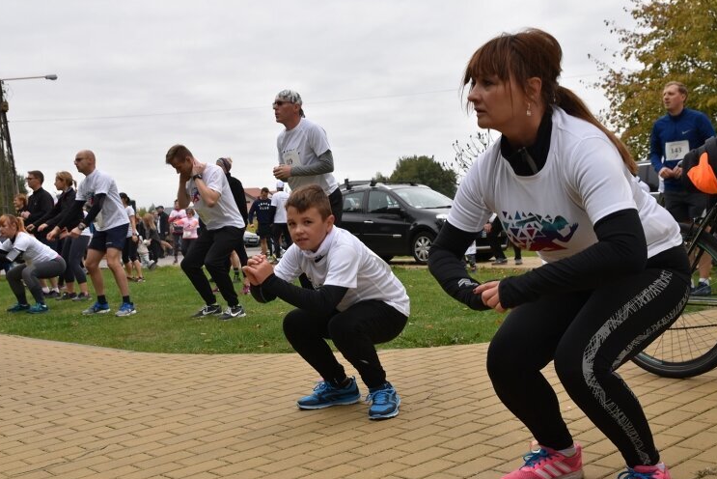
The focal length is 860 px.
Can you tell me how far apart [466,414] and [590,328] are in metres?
1.77

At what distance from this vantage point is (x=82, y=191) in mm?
10714

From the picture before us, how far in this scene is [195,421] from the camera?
486 centimetres

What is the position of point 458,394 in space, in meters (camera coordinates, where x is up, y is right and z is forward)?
(-0.90, 0.58, 5.02)

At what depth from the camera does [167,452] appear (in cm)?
423

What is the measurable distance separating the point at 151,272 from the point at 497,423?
1713cm

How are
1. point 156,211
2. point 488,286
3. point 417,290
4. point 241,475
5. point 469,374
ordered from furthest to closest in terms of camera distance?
point 156,211, point 417,290, point 469,374, point 241,475, point 488,286

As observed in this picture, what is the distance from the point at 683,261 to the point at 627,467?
78 centimetres

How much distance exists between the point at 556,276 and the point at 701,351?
2.54 m

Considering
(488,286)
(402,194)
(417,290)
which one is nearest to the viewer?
(488,286)

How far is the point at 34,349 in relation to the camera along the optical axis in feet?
27.3

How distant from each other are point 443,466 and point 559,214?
129 cm

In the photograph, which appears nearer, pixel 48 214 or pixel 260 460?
pixel 260 460

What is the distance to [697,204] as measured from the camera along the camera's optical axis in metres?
8.31

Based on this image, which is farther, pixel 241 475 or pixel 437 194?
pixel 437 194

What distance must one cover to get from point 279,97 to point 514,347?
4.68 meters

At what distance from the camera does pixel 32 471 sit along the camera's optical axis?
4.06 metres

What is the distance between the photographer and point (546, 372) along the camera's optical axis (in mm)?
5432

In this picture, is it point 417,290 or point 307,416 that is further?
point 417,290

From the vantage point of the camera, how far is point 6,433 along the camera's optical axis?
4922 mm

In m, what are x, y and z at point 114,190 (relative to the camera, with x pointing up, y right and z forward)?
(0.60, -3.03, 10.73)

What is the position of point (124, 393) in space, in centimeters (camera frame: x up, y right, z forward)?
(-103, -157, 581)

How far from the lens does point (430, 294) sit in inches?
439
